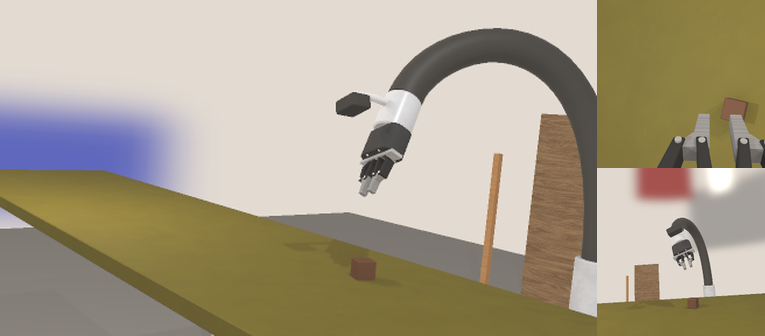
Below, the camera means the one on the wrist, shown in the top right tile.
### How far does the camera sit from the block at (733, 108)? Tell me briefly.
It's roughly 9.3 inches from the lens.

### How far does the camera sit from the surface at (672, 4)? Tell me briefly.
It's roughly 13.4 inches from the lens.

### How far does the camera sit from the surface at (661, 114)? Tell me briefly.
It's roughly 13.0 inches from the lens.

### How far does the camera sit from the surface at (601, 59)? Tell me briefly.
It's roughly 16.6 inches from the lens.

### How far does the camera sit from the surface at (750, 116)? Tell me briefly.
It's roughly 10.0 inches from the lens.

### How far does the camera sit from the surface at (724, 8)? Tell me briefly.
It's roughly 11.3 inches from the lens.

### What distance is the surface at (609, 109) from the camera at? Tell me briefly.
It's about 15.6 inches away.

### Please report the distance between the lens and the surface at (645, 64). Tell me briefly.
Close to 14.2 inches.

